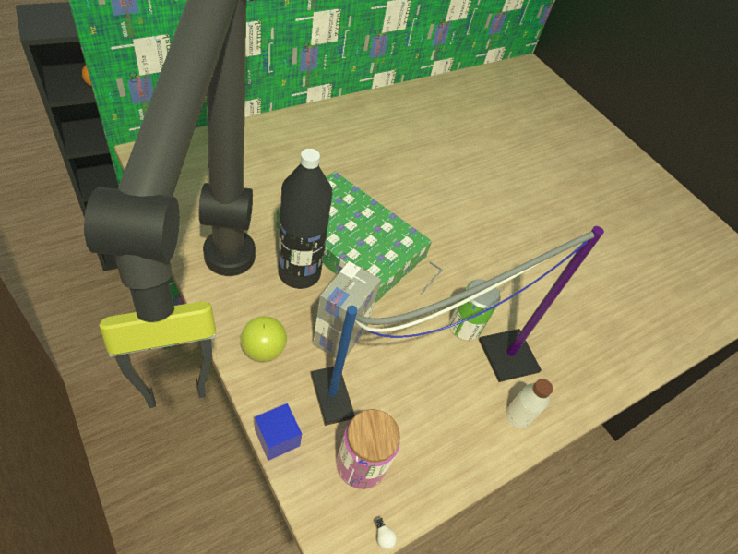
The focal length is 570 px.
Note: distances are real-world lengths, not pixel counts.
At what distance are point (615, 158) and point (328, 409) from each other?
109.2 cm

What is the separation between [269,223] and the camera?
1221mm

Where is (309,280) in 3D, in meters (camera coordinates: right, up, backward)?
(-0.117, -0.006, -1.117)

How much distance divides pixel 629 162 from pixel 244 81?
1125 mm

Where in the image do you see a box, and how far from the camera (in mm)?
[369,236], 1168 mm

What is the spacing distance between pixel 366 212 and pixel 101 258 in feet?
4.410

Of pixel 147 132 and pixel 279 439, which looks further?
pixel 279 439

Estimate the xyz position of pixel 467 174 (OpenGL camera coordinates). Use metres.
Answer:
(0.245, 0.254, -1.415)

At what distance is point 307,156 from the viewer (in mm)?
909

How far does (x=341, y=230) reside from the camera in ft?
3.829

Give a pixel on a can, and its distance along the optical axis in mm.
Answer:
(471,308), 1038 mm

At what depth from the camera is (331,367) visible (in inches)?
40.20

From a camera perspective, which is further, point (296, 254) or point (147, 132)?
point (296, 254)

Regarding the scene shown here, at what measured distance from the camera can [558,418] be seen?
1047 millimetres

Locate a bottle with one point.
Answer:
(529,403)

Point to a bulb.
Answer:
(385, 535)

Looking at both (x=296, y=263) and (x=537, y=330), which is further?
(x=537, y=330)

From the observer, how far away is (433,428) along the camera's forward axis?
99.7 cm

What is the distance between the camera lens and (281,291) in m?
1.122

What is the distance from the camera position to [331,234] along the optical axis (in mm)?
1155

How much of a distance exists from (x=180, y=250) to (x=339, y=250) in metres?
0.320
